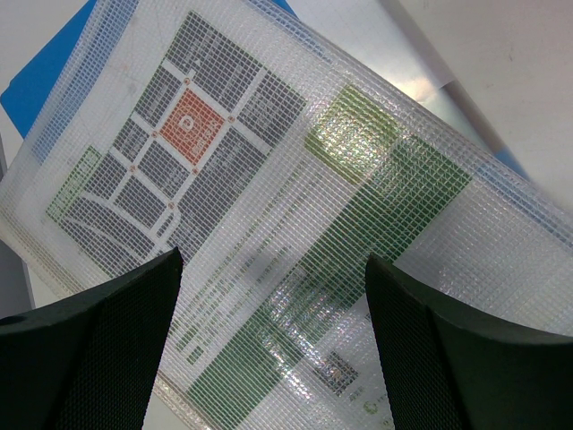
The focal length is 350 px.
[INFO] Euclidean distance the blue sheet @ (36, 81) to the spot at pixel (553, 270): 332 mm
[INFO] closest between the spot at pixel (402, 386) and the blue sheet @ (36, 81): the spot at pixel (402, 386)
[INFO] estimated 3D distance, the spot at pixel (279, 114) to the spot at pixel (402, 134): 66 mm
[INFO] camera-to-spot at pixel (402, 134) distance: 175 mm
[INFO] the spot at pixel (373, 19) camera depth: 177 mm
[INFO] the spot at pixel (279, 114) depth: 193 mm
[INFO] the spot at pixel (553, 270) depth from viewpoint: 163 mm
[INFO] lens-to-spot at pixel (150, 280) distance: 118 mm
